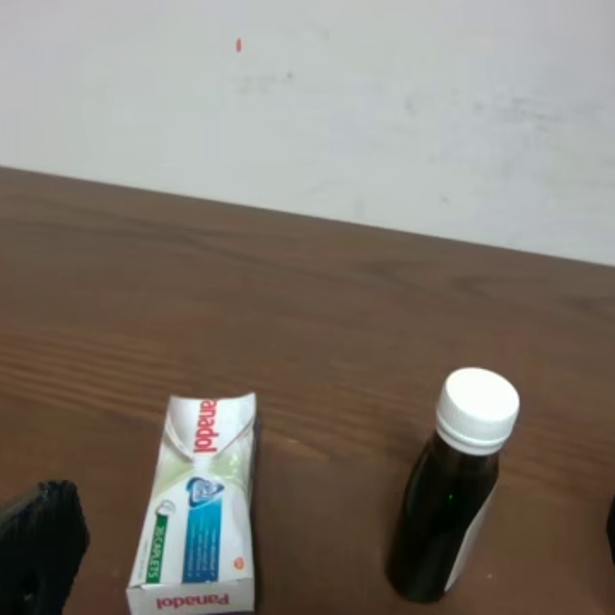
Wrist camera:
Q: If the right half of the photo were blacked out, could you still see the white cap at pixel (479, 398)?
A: no
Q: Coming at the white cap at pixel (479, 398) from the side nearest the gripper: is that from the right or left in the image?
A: left
